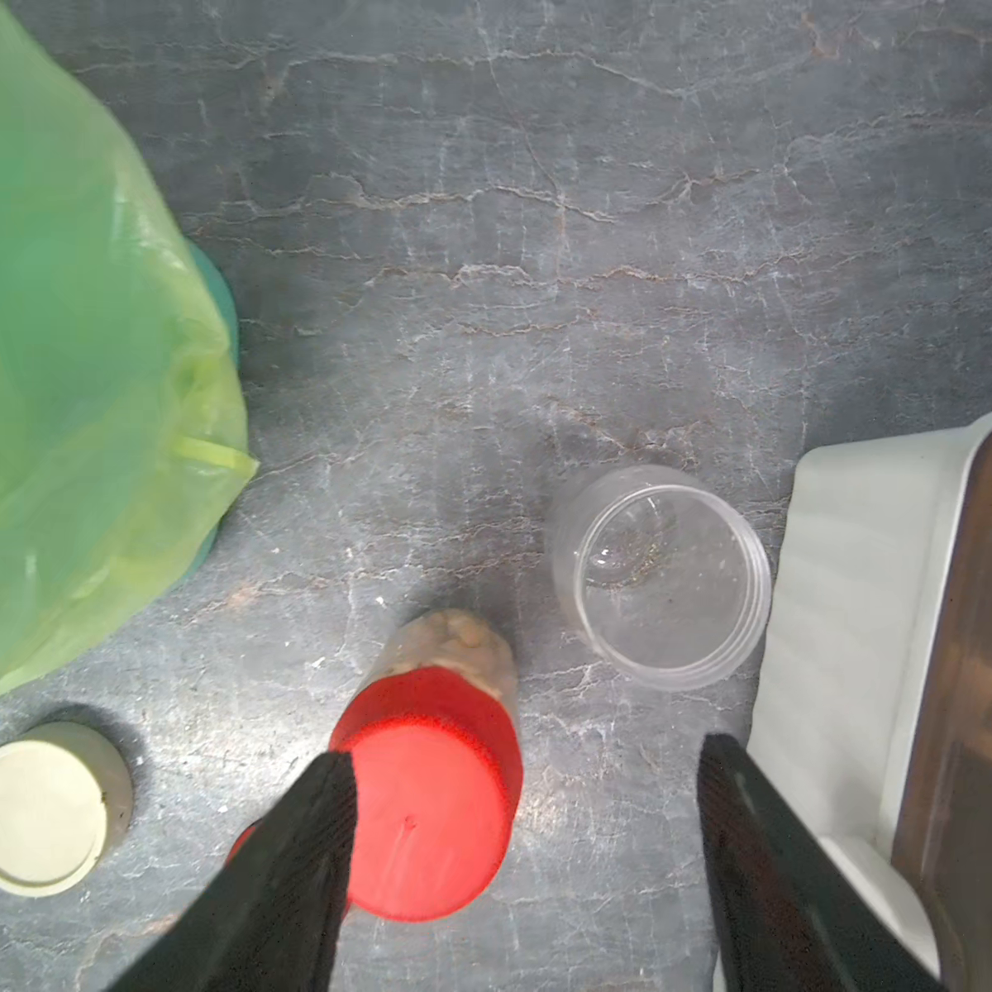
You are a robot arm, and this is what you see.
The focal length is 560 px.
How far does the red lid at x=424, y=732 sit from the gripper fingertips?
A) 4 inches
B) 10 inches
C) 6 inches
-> A)
